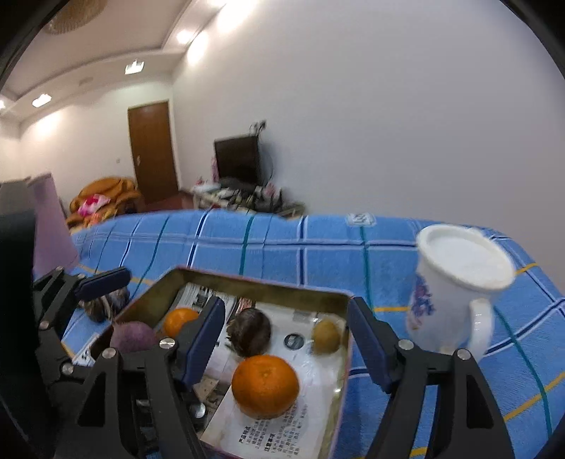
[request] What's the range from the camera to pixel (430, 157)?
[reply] I'd estimate 81.2 cm.
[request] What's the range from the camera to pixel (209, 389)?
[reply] I'd estimate 14.2 cm.
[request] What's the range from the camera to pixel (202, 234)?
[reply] I'd estimate 30.3 cm.
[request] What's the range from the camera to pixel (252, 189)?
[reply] I'd estimate 175.2 cm.
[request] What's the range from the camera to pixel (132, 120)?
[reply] I'd estimate 291.4 cm.
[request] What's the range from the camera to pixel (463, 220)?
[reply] I'd estimate 78.2 cm.
